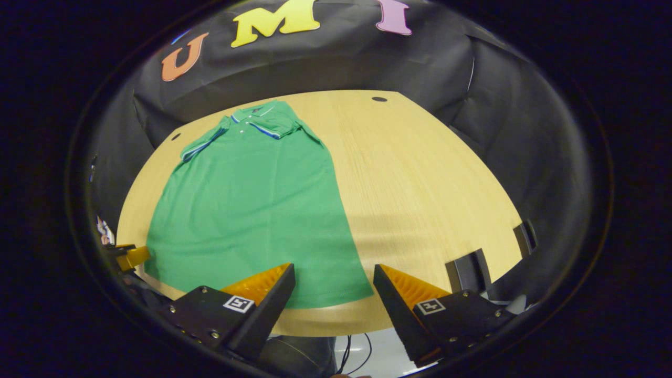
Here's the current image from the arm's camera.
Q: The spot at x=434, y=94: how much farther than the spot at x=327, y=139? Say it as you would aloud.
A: Twenty-two centimetres
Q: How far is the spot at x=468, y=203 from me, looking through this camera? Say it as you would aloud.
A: Twenty-three centimetres
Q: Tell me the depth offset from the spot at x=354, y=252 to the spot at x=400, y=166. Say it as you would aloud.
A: Ten centimetres
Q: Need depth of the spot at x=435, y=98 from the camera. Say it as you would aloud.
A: Fifty-eight centimetres
